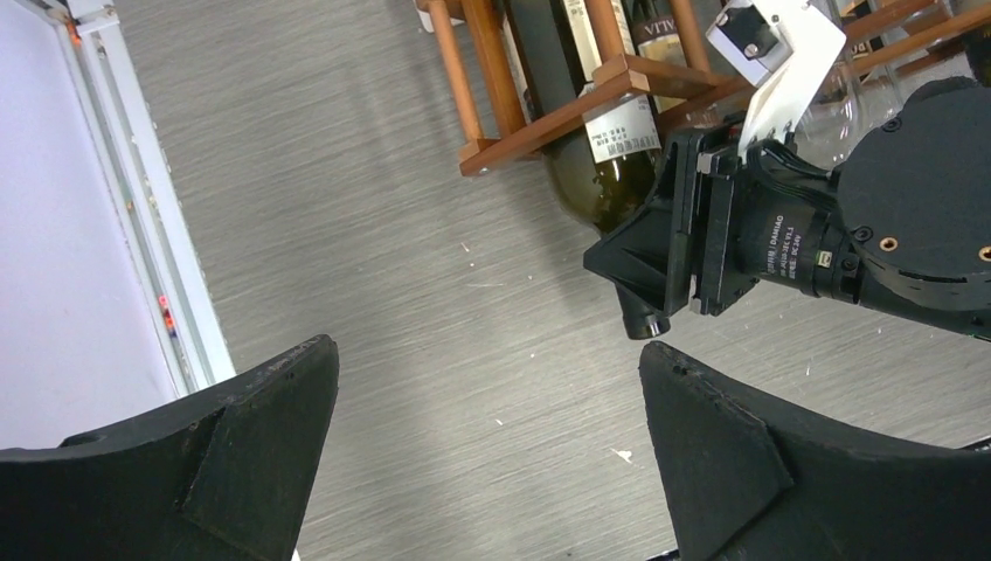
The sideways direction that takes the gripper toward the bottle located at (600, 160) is right.
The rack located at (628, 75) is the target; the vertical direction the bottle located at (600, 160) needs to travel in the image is up.
